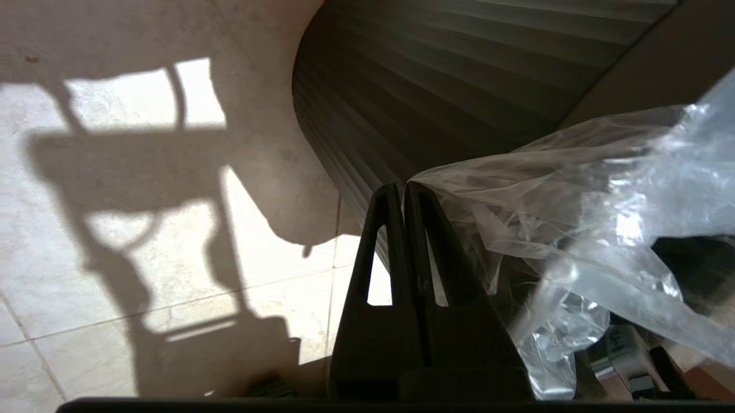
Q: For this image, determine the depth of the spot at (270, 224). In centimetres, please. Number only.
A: 40.2
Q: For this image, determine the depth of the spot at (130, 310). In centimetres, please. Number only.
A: 38.4
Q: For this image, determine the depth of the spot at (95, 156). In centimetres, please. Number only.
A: 29.6
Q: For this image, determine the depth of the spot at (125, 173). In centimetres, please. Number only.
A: 31.2
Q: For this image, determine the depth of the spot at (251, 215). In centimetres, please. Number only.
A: 38.6
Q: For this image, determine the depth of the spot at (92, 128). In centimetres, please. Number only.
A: 28.6
